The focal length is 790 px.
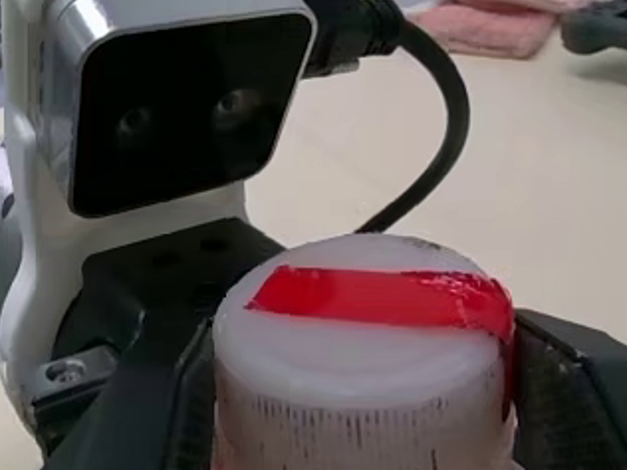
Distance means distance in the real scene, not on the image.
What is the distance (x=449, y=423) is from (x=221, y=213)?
0.306 feet

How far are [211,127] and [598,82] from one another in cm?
61.6

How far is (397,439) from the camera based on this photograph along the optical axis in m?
0.09

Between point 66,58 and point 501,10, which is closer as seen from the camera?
point 66,58

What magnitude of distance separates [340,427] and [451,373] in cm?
1.4

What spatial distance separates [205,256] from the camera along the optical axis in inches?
6.16

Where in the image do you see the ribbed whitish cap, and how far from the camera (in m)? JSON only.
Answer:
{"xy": [364, 357], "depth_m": 0.089}

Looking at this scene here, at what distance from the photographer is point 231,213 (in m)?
0.17

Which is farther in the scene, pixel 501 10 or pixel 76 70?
pixel 501 10

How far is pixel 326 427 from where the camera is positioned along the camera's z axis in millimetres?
85

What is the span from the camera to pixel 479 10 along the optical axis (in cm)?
77.9

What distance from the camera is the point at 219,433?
0.316 ft

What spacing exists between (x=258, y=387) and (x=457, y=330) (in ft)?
0.08

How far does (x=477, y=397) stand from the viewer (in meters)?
0.09

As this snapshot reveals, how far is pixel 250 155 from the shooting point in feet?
0.50

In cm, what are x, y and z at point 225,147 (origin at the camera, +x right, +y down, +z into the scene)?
(-1.6, -1.6, 14.6)

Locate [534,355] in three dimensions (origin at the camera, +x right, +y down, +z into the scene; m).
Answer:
(0.025, 0.014, 0.089)
